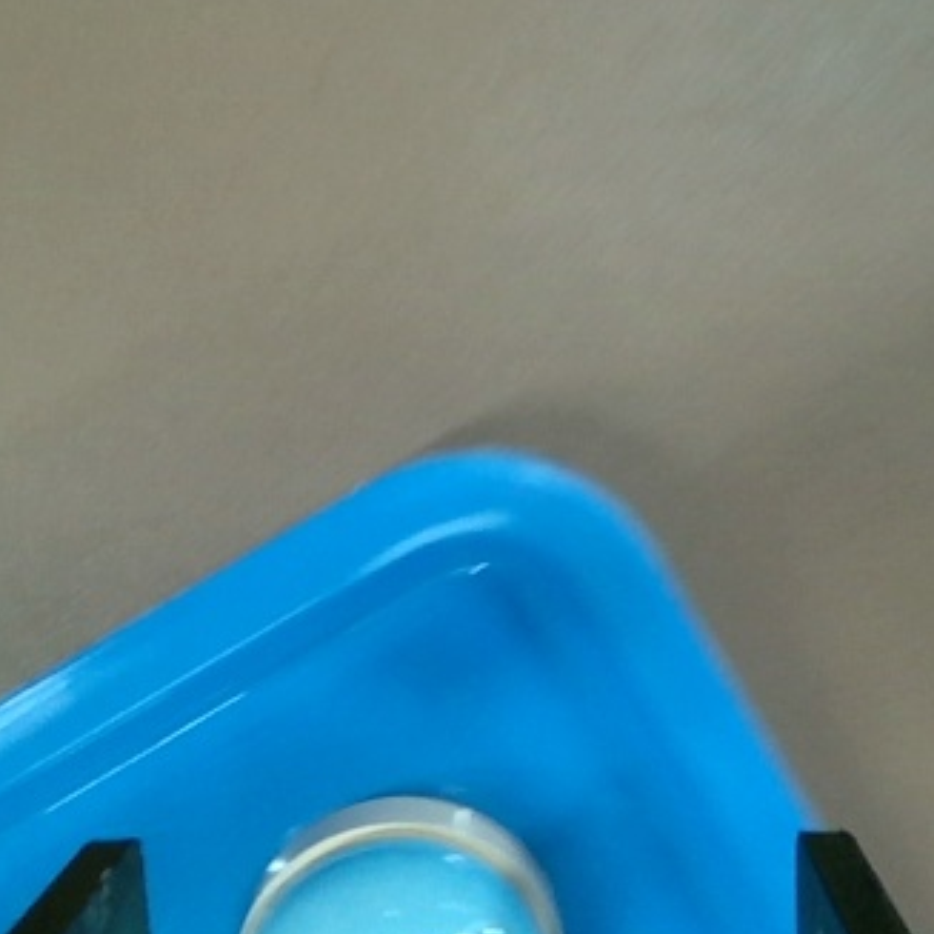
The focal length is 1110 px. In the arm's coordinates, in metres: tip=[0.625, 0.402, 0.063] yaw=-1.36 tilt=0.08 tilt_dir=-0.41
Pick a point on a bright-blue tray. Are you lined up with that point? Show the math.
Bright-blue tray: at (469, 635)
Where the gripper would land: (473, 729)
Gap right in the picture ≈ -0.001 m
Gap up in the picture ≈ 0.020 m
Picture right, in the arm's axes = (cos(yaw), sin(yaw)) = (cos(-1.36), sin(-1.36)) = (0.209, -0.978)
Picture up, in the arm's axes = (-sin(yaw), cos(yaw)) = (0.978, 0.209)
Move = gap right × picture right + gap up × picture up = -0.001 × (0.209, -0.978) + 0.020 × (0.978, 0.209) = (0.019, 0.005) m
Goal = tip + move = (0.625, 0.402) + (0.019, 0.005) = (0.644, 0.407) m
Distance to move = √(0.019² + 0.005²) = 0.01965 m
Lined up (within 0.02 m)? 0.01965 < 0.02, so yes
